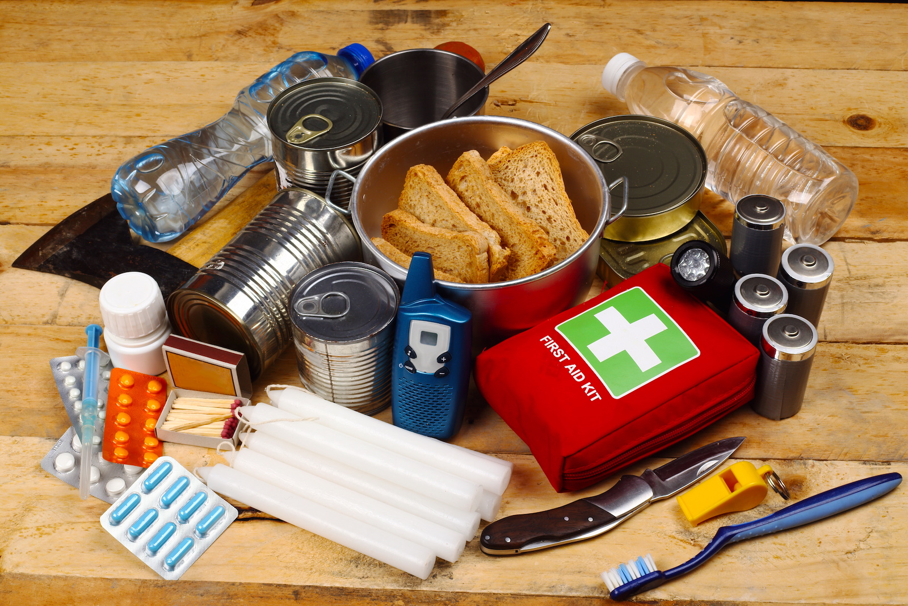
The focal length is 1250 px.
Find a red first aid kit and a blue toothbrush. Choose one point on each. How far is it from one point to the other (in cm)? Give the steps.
Red first aid kit: pixel (618, 378), depth ≈ 71.7 cm
Blue toothbrush: pixel (757, 528), depth ≈ 69.9 cm
Difference in the image plane ≈ 11.2 cm
Depth difference = 71.7 - 69.9 = 1.8 cm
Distance = sqrt(difference in the image plane^2 + depth difference^2) = sqrt(11.2^2 + 1.8^2) = 11.3 cm
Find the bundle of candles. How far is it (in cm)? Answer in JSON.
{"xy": [360, 480], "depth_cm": 72.3}
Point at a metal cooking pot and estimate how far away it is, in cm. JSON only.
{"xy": [442, 154], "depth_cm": 83.4}
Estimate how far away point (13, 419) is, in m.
0.770
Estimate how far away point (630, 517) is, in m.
0.717
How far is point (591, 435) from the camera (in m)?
0.700
